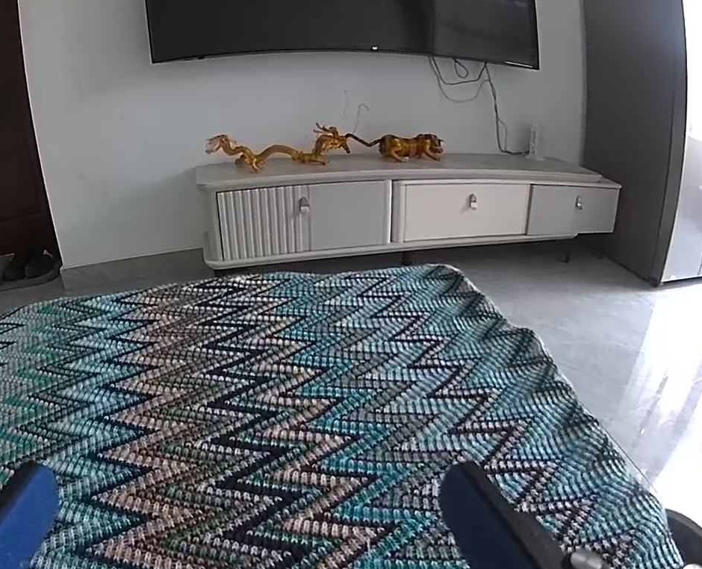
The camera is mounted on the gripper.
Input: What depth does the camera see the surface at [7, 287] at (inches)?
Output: 62.0 in
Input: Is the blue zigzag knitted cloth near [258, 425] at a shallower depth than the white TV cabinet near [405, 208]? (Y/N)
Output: Y
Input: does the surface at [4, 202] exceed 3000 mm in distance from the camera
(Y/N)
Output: N
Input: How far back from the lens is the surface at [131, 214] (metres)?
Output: 1.557 m
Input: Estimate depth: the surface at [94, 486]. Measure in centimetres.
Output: 24.4 cm
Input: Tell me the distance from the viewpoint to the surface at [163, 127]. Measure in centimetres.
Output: 146.3 cm
